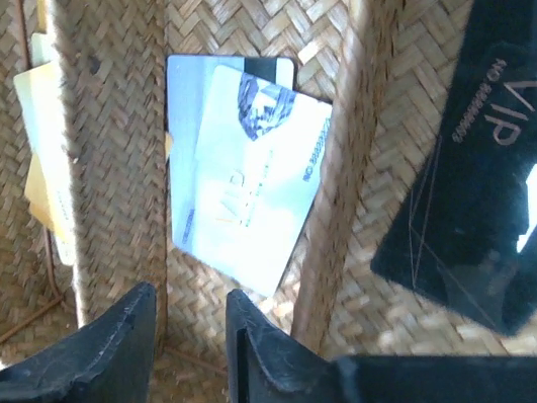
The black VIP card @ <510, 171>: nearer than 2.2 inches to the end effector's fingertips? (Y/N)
N
